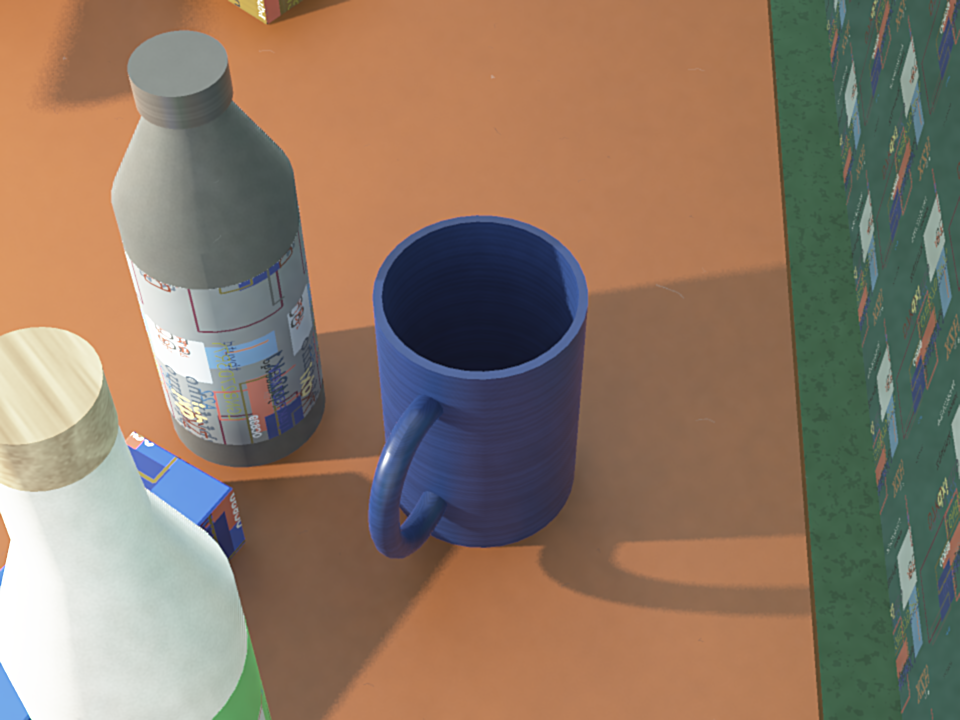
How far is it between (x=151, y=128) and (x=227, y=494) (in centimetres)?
13.1

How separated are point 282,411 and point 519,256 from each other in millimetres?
107

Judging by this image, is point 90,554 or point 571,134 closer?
point 90,554

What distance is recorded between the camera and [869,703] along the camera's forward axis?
4.453 ft

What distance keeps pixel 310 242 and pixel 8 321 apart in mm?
128

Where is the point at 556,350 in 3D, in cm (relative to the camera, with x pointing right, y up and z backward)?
(2.4, 0.3, -48.1)

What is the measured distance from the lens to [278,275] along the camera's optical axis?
1.660 feet

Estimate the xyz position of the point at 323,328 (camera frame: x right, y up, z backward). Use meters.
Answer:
(-0.063, 0.013, -0.617)

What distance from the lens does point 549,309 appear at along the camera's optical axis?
0.534m

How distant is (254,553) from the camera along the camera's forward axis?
55.2 cm

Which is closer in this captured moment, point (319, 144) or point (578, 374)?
point (578, 374)

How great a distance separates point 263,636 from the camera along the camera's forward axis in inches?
20.91

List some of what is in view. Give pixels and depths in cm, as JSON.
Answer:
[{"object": "mug", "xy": [473, 420], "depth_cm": 49.1}]

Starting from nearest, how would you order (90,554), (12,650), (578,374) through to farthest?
(90,554), (12,650), (578,374)

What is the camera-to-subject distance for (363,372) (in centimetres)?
60.3

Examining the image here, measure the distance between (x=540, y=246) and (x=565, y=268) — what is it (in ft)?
0.042

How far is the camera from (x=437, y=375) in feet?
1.564

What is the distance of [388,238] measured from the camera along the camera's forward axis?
64.7cm
